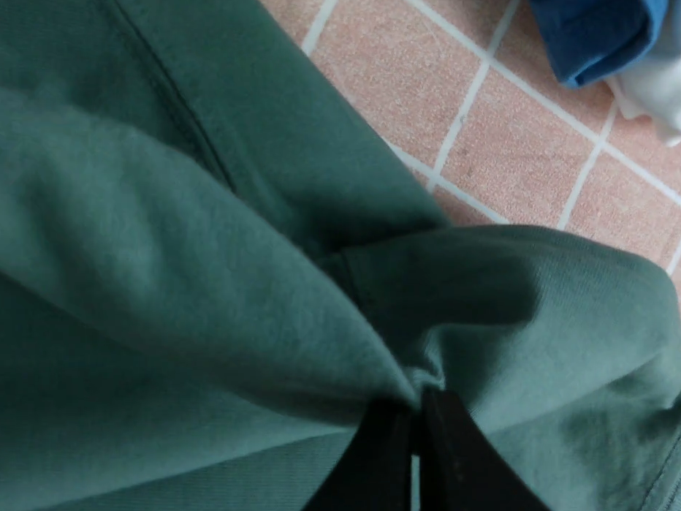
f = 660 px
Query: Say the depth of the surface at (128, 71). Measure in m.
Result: about 0.155 metres
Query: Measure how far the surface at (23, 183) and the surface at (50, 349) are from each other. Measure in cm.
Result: about 3.5 centimetres
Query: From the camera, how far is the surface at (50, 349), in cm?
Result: about 14.6 centimetres
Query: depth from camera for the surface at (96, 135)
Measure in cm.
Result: about 14.3 centimetres
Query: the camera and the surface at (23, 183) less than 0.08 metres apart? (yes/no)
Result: no
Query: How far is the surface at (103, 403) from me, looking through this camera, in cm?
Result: about 14.6 centimetres
